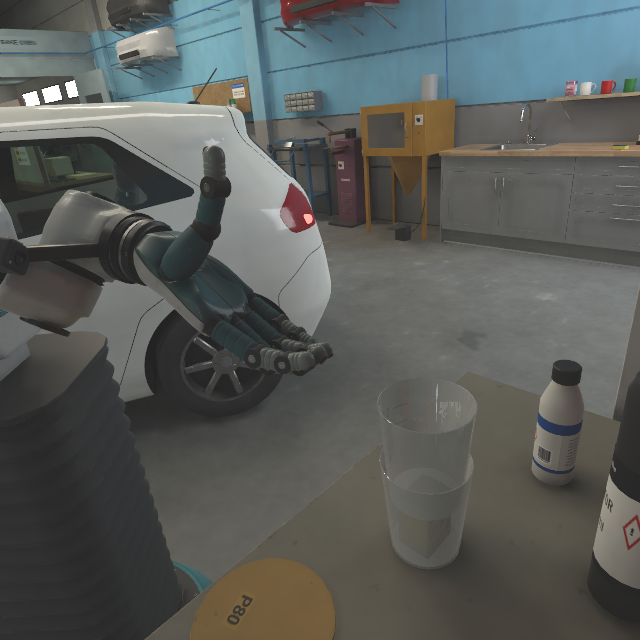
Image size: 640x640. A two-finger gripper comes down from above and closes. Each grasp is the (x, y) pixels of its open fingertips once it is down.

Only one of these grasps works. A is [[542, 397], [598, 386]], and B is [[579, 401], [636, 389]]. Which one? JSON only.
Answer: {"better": "A", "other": "misses"}

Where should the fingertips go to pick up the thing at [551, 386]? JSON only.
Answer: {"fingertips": [[540, 385], [588, 394]]}

